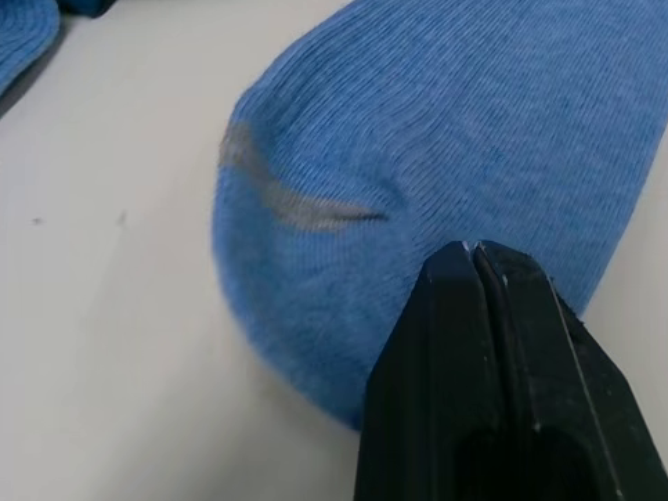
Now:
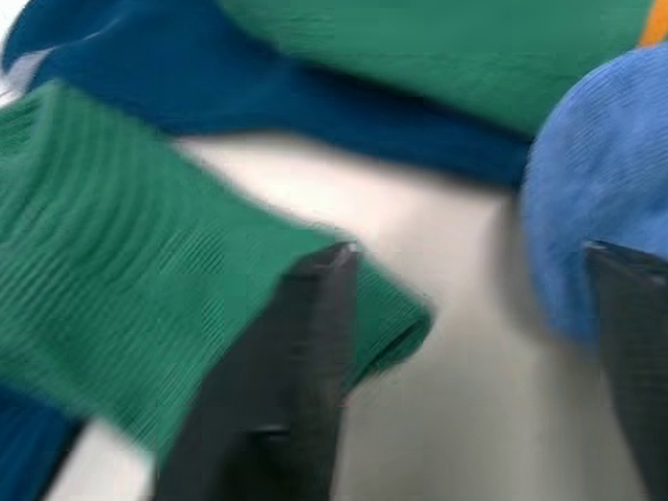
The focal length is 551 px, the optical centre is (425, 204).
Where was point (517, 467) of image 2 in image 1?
out of view
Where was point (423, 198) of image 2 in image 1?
out of view
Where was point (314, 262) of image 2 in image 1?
on the gripper
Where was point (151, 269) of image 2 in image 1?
out of view
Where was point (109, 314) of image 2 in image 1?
out of view
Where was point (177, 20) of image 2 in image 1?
out of view
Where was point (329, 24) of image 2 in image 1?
out of view
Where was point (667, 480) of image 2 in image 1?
on the gripper
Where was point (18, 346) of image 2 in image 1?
out of view
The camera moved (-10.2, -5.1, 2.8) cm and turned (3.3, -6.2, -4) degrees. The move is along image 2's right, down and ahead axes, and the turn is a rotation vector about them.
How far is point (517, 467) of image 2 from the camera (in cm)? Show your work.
In image 1: out of view, so can't triangulate
Depth by eye ~ 9.8 cm
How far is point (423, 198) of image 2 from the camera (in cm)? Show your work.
In image 1: out of view, so can't triangulate
Depth by eye ~ 13.5 cm
